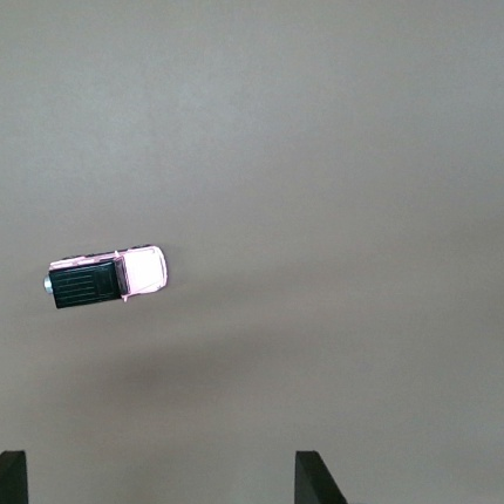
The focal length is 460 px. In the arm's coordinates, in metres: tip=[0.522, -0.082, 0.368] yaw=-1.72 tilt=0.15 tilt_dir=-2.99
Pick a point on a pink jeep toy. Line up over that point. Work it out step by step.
Pink jeep toy: pixel (107, 277)
Spot straight below the gripper: (167, 268)
Offset right in the picture ≈ -0.063 m
Offset up in the picture ≈ -0.001 m
Picture right, in the arm's axes = (cos(yaw), sin(yaw)) = (cos(-1.72), sin(-1.72)) = (-0.149, -0.989)
Picture up, in the arm's axes = (-sin(yaw), cos(yaw)) = (0.989, -0.149)
Move = offset right × picture right + offset up × picture up = -0.063 × (-0.149, -0.989) + (-0.001) × (0.989, -0.149) = (0.008, 0.062) m
Target = tip + move = (0.522, -0.082) + (0.008, 0.062) = (0.530, -0.020) m
Length of the move = √(0.008² + 0.062²) = 0.063 m
Lined up before moving (within 0.02 m)? 0.063 ≥ 0.02, so no
